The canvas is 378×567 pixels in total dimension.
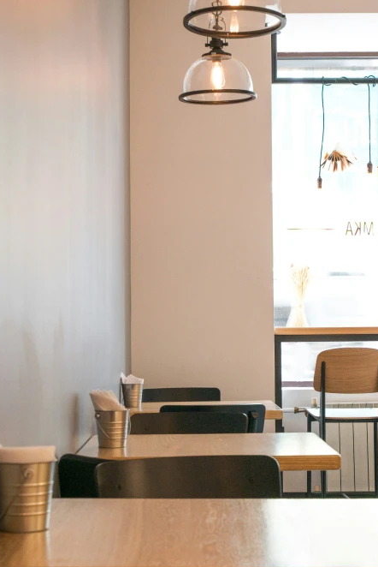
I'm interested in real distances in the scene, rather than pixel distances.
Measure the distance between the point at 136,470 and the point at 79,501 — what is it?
0.64ft

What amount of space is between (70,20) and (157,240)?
8.33 feet

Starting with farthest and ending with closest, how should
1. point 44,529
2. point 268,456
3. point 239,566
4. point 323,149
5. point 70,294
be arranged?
1. point 323,149
2. point 70,294
3. point 268,456
4. point 44,529
5. point 239,566

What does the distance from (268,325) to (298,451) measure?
2.59 m

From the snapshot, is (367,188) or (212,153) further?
(367,188)

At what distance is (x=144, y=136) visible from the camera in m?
4.84

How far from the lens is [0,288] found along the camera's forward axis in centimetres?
148

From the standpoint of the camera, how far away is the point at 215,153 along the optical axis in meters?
4.85

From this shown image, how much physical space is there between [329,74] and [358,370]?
2.48m

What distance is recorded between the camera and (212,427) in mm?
2623

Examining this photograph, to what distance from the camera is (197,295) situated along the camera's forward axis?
4817 millimetres

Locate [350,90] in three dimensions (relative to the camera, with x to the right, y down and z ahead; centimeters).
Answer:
(122, -146, 580)

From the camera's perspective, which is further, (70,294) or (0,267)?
(70,294)

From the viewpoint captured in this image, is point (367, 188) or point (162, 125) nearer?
point (162, 125)

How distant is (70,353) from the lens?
2.32 meters

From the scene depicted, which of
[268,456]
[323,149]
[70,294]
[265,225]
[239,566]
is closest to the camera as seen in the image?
[239,566]

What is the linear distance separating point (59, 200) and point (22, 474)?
0.99 m

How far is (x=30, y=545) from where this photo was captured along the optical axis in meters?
1.27

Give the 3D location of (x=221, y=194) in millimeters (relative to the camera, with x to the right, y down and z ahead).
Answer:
(202, -558, 4842)

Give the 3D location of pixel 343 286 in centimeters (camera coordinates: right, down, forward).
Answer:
(116, 2, 579)

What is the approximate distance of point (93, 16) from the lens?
295 centimetres

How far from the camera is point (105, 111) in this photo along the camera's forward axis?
11.1 ft

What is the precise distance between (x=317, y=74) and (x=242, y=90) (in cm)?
314
